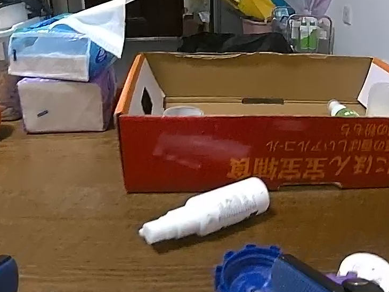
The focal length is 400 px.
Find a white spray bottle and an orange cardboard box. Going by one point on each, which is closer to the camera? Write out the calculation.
White spray bottle: pixel (209, 213), depth ≈ 27.5 cm
Orange cardboard box: pixel (287, 157), depth ≈ 31.5 cm
Comparison: 27.5 < 31.5
Closer to the camera: white spray bottle
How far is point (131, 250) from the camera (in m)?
0.279
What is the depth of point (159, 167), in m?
0.328
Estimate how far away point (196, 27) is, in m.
4.231
